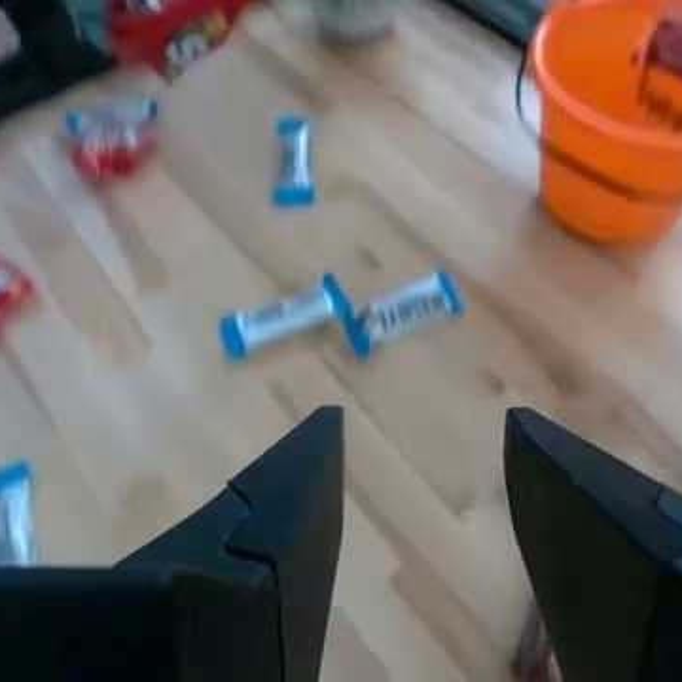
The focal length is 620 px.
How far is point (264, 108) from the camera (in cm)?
59.2
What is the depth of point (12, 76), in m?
0.612
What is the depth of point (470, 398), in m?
0.425
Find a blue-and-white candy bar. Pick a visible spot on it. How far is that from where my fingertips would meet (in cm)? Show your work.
Where the fingertips would meet: pixel (441, 443), depth ≈ 10.9 cm
Blue-and-white candy bar: pixel (419, 304), depth ≈ 45.1 cm
Ahead = object depth - fingertip depth = 45.1 - 10.9 = 34.2 cm
Right of the fingertips ≈ 1.7 cm
Down from the fingertips ≈ -4.3 cm
Total distance = √(ahead² + right² + down²) = √(34.2² + 1.7² + (-4.3)²) = 34.5 cm
